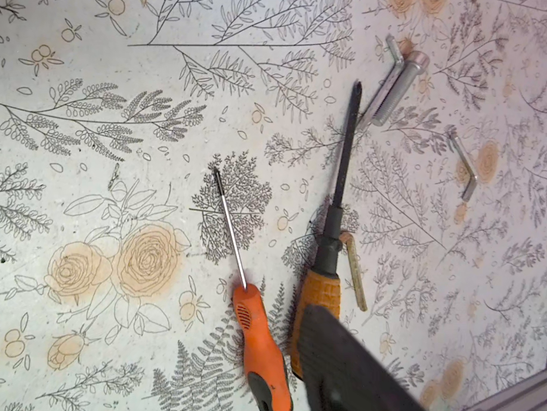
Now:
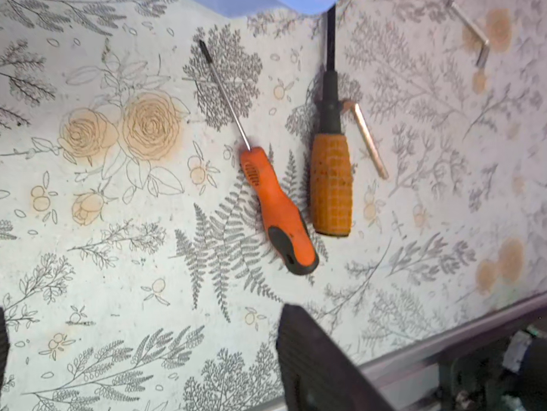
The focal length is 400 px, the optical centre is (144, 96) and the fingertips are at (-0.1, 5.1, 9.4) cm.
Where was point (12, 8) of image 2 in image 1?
[16, 126]
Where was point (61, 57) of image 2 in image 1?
[63, 184]
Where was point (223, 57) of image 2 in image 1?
[235, 186]
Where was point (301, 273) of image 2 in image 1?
out of view
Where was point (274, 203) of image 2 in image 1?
[260, 349]
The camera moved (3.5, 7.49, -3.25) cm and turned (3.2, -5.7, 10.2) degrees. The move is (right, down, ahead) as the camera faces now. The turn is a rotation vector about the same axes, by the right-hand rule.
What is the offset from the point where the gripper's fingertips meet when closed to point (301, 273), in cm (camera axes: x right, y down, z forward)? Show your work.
Same point in image 1: out of view, so can't triangulate
Depth ≈ 26.0 cm
Right of the camera ≈ 10.3 cm
Down from the camera ≈ 10.7 cm
Offset = (right, down, depth) − fingertips = (10.3, 10.7, 26.0) − (-0.1, 5.1, 9.4) = (10.4, 5.6, 16.6) cm
Between the fingers? no
